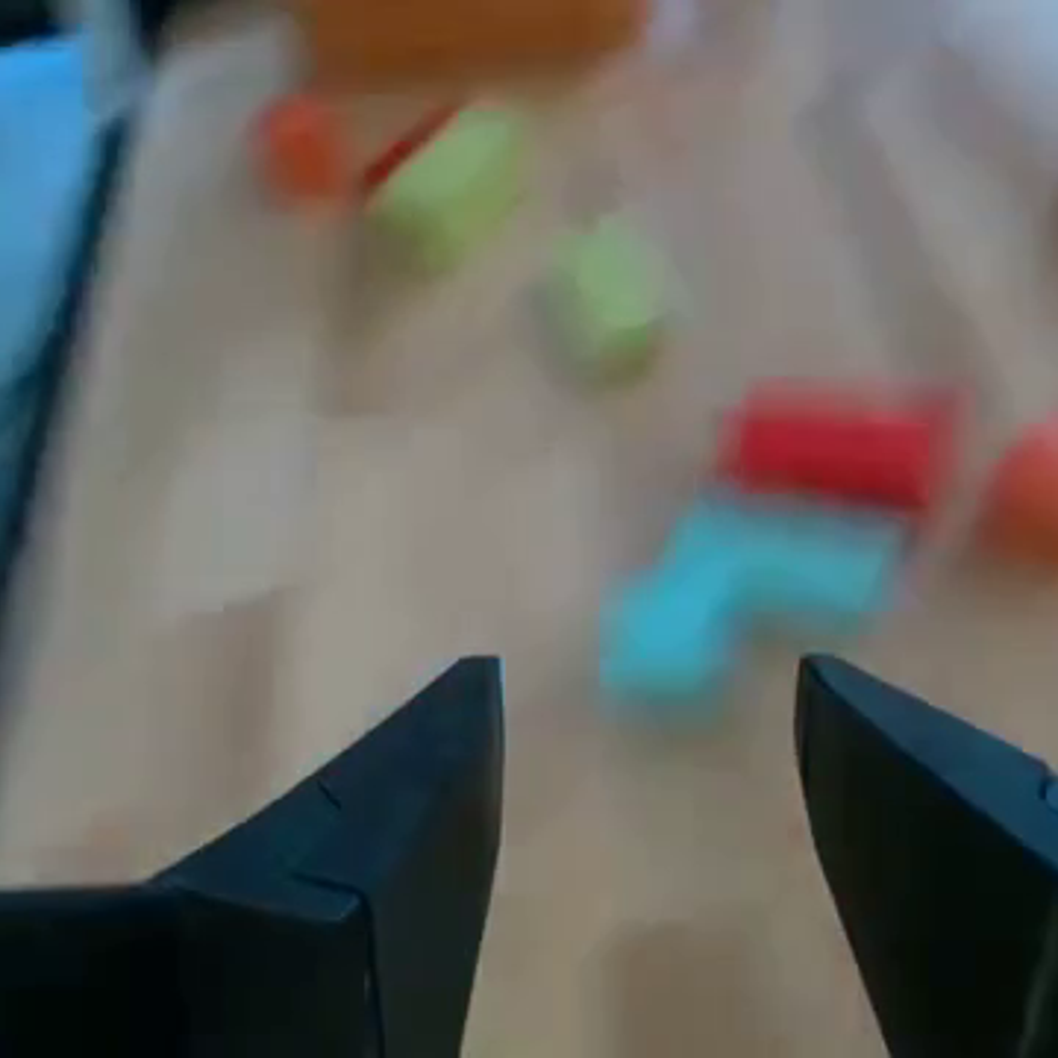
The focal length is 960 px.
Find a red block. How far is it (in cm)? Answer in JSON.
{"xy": [824, 442], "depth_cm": 26.3}
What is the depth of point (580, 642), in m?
0.28
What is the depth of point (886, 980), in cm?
8.3
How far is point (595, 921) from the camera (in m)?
0.24
